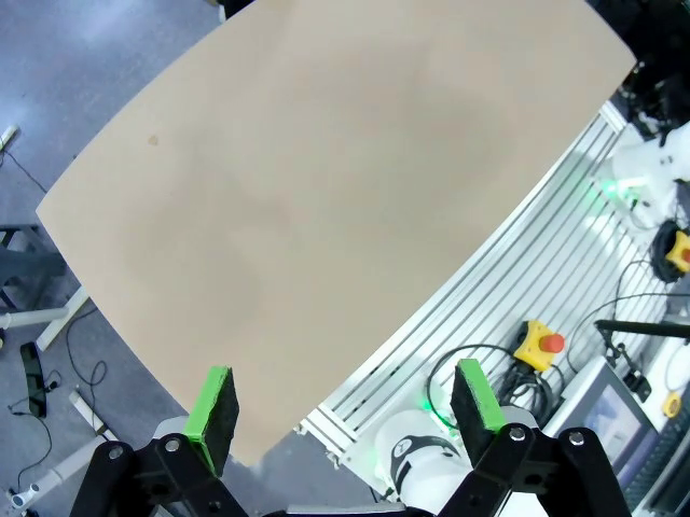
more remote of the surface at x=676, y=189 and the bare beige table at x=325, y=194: The surface at x=676, y=189
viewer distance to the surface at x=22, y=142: 1.40 m
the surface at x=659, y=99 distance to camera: 1.47 m
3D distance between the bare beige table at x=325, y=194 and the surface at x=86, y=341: 1.39 m
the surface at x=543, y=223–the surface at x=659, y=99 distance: 1.68 m
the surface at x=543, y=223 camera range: 0.75 m
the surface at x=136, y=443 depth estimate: 1.38 m
